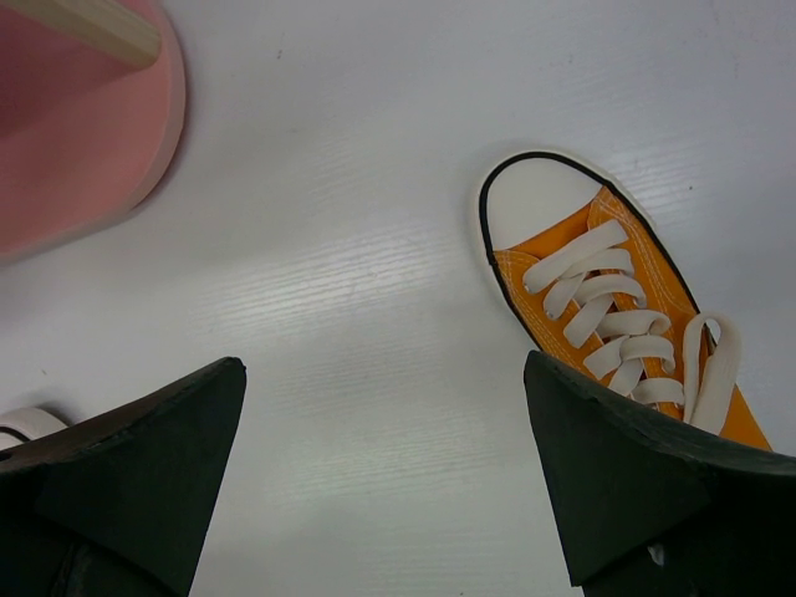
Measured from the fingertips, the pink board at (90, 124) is 298 millimeters away.
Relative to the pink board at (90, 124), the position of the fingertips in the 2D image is lower.
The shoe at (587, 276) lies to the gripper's right.
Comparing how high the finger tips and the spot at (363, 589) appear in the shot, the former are higher.
